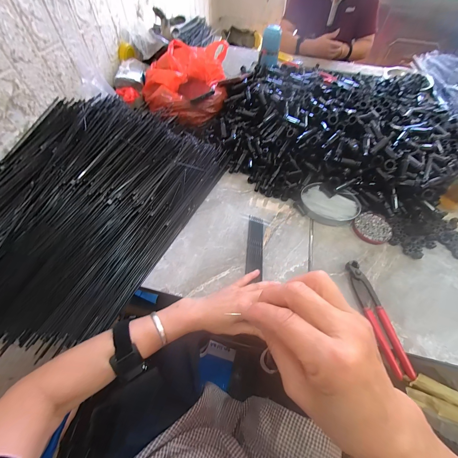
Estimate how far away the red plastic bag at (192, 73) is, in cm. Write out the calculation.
Endpoints: (141, 90), (225, 90)
Physical size ≈ 26.6 cm
Apparent size = 225 - 141 = 84 px
Focal length ≈ 220 px
Depth = focal length * physical size / apparent size = 220 * 26.6 / 84 = 69.7 cm
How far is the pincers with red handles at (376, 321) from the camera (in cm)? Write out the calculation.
Endpoints: (349, 261), (409, 380)
Physical size ≈ 24.8 cm
Apparent size = sqrt((409 - 349)^2 + (380 - 261)^2) = 133 px
Depth = focal length * physical size / apparent size = 220 * 24.8 / 133 = 41.0 cm
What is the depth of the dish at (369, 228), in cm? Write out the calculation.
Endpoints: (351, 227), (391, 228)
Physical size ≈ 9.4 cm
Apparent size = sqrt((391 - 351)^2 + (228 - 227)^2) = 40 px
Depth = focal length * physical size / apparent size = 220 * 9.4 / 40 = 51.7 cm
